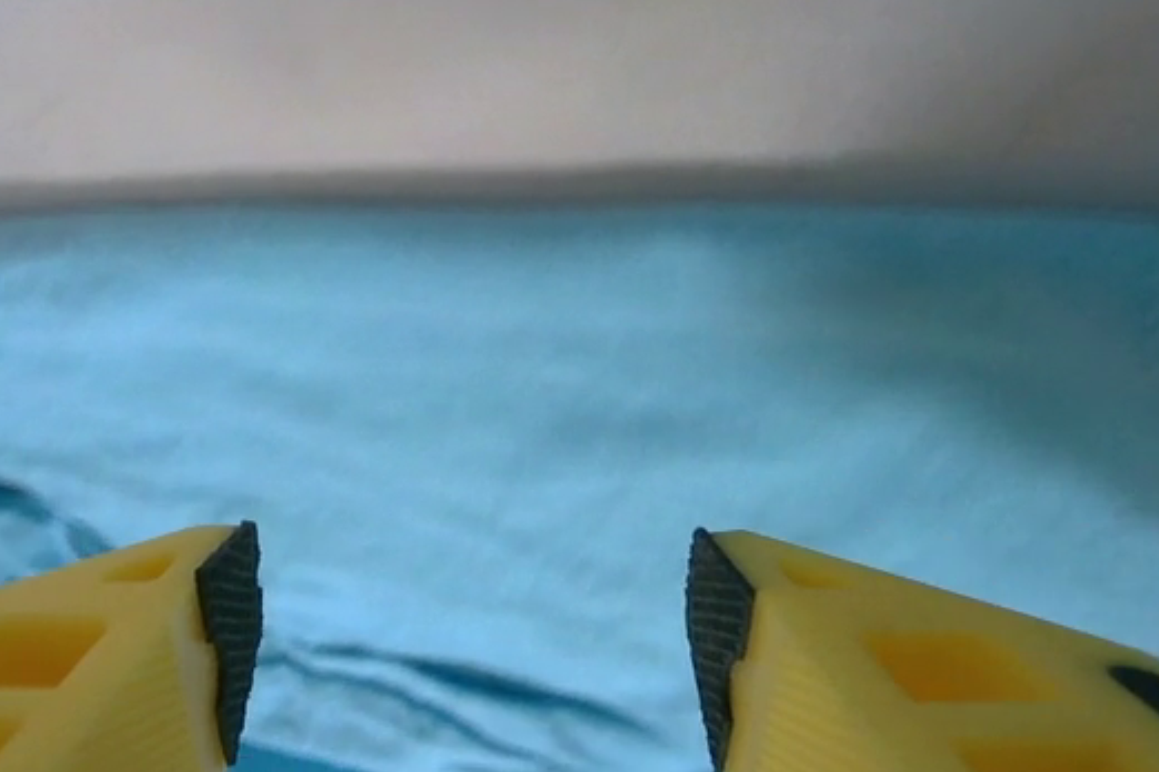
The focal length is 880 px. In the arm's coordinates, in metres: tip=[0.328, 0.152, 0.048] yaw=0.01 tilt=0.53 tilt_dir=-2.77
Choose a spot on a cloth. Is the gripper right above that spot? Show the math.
Cloth: at (468, 390)
Spot straight below the gripper: (607, 355)
Error right in the picture ≈ -0.022 m
Error up in the picture ≈ -0.019 m
Picture right, in the arm's axes = (cos(yaw), sin(yaw)) = (cos(0.01), sin(0.01)) = (1.000, 0.010)
Picture up, in the arm's axes = (-sin(yaw), cos(yaw)) = (-0.010, 1.000)
Move = error right * picture right + error up * picture up = -0.022 * (1.000, 0.010) + (-0.019) * (-0.010, 1.000) = (-0.022, -0.019) m
Target = tip + move = (0.328, 0.152) + (-0.022, -0.019) = (0.306, 0.133) m
Length of the move = sqrt((-0.022)^2 + (-0.019)^2) = 0.029 m
Lined up (within 0.02 m)? 0.029 >= 0.02, so no
